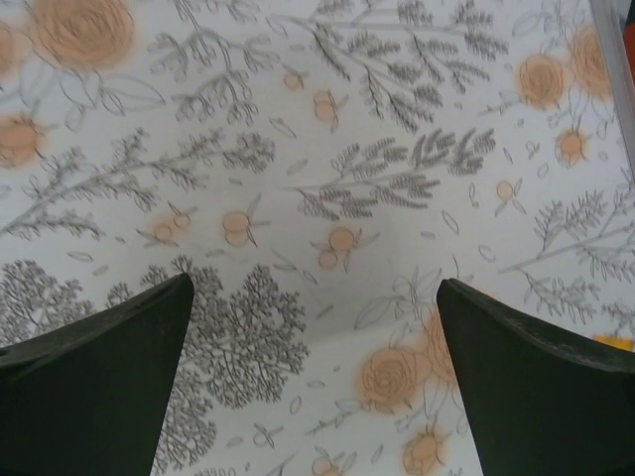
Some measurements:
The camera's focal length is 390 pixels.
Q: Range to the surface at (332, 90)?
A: Somewhere near 7.2 inches.
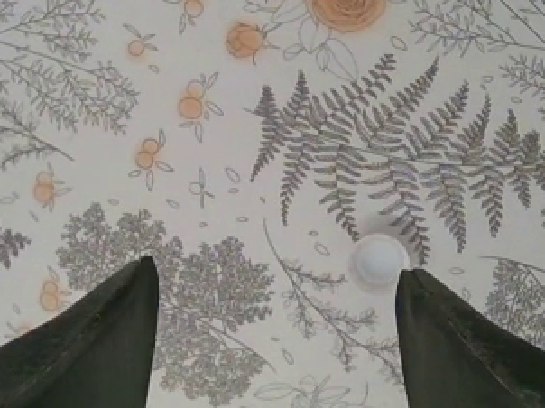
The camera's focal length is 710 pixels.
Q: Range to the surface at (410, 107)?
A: Somewhere near 13.7 inches.
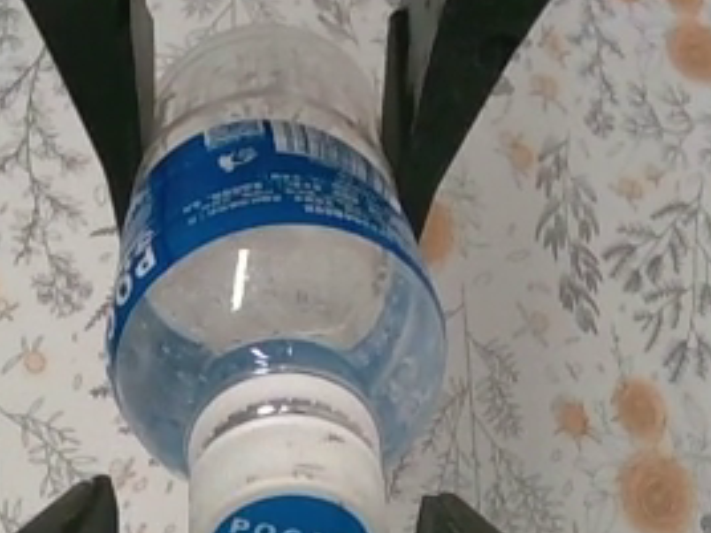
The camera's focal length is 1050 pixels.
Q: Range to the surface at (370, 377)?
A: Somewhere near 7.0 inches.
